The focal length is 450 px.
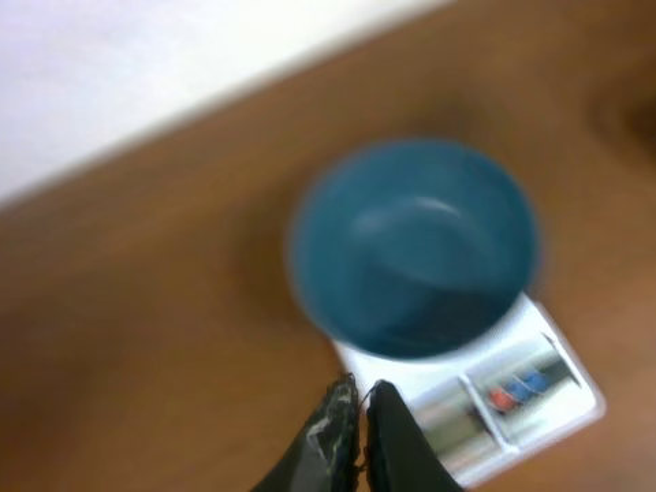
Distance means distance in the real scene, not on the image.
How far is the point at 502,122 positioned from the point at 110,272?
43.2 cm

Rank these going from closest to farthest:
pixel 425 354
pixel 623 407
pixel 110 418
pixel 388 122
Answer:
pixel 425 354
pixel 623 407
pixel 110 418
pixel 388 122

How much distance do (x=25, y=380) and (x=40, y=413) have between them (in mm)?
40

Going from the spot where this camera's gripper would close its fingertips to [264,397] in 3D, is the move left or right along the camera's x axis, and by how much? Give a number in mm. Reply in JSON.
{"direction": "left", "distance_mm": 61}

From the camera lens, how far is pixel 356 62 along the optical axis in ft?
1.728

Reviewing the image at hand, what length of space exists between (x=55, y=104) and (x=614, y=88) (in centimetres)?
58.6

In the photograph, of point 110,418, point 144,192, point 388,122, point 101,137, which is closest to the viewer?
point 110,418

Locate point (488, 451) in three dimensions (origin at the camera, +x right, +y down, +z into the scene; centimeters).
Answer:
(11.4, 14.6, 30.4)

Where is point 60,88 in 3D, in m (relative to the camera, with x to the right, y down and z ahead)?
(-0.275, -0.164, 0.486)

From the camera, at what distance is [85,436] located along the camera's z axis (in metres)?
0.404

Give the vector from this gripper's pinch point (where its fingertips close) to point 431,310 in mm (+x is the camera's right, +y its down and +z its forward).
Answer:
(71, 16, 239)

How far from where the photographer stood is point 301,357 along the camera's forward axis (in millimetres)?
386

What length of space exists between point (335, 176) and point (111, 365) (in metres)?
0.278

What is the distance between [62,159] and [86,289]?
0.180 m

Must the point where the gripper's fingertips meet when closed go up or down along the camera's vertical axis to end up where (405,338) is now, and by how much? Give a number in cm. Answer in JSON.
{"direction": "down", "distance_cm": 3.4}

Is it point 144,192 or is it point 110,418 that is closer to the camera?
point 110,418

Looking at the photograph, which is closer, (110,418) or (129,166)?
(110,418)

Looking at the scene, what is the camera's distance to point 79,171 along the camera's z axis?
55.4 centimetres

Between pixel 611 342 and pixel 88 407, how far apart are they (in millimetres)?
450

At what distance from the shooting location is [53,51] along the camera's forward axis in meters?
0.456

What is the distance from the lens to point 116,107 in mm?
526

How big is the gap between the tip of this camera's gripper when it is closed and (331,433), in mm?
26

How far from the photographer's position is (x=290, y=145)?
19.42 inches

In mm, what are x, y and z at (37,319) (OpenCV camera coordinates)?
(-290, 73, 473)

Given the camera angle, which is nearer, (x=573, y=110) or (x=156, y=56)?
(x=573, y=110)

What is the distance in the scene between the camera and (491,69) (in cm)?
47.4

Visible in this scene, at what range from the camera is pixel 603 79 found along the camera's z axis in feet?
1.423
